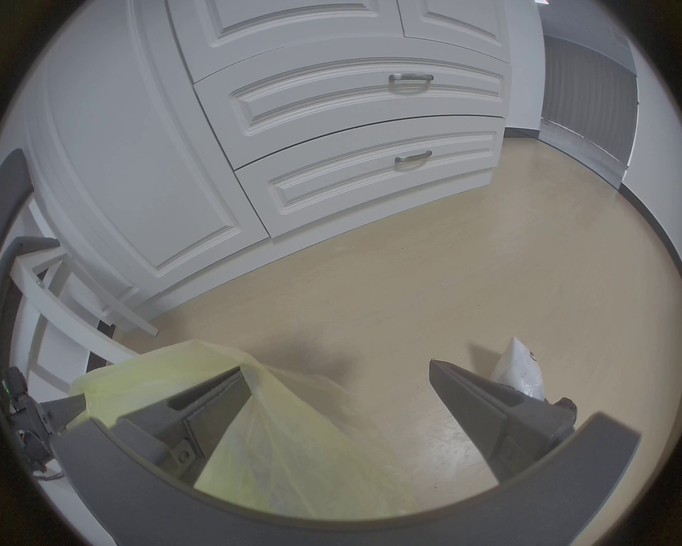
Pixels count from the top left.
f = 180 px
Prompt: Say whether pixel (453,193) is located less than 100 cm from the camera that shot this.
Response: Yes

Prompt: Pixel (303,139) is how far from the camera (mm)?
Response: 303

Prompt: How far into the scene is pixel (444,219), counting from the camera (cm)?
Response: 47.7

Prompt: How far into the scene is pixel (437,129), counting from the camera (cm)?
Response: 35.1

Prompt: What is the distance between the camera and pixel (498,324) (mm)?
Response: 276

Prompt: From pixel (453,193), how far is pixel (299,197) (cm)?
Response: 50.1

